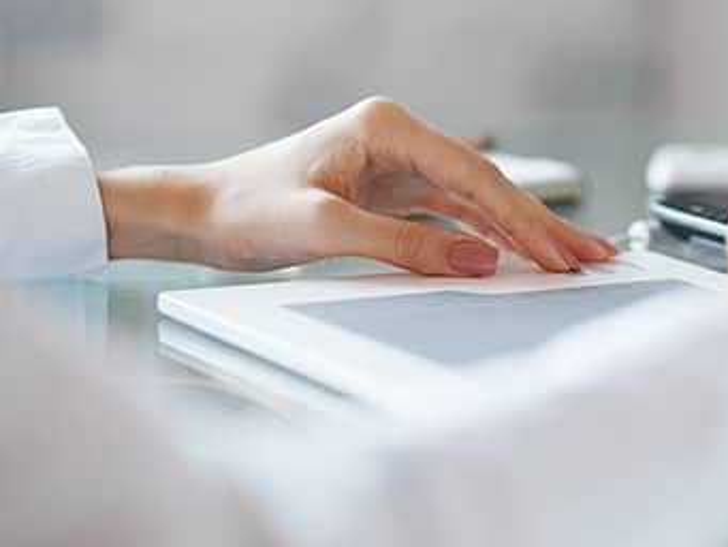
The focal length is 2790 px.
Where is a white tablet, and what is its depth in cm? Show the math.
Position in the image: (419, 321)
Edges: (163, 313), (726, 283)
Span in the image = √((726 - 163)² + (313 - 283)²) = 564 px
Actual span ≈ 19.8 cm
Distance = focal length × actual span / span in the image = 2790 × 19.8 / 564 = 97.9 cm
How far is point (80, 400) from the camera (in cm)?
72.8
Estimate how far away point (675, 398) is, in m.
0.76
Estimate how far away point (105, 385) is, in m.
0.73
